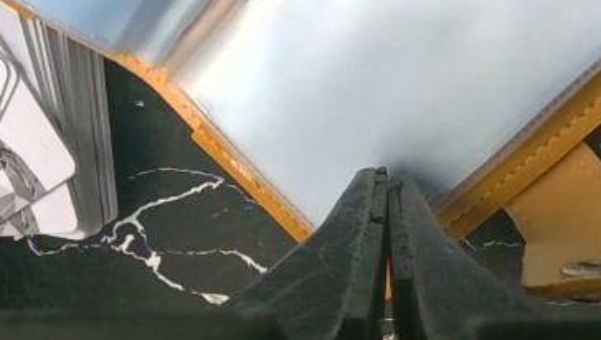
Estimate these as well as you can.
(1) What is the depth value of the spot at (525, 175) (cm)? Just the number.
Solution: 13.9
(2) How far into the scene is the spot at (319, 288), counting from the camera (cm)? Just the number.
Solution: 8.8
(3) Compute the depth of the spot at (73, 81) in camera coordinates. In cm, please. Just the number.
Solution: 17.0
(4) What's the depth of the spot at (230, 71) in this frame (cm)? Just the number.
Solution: 15.9
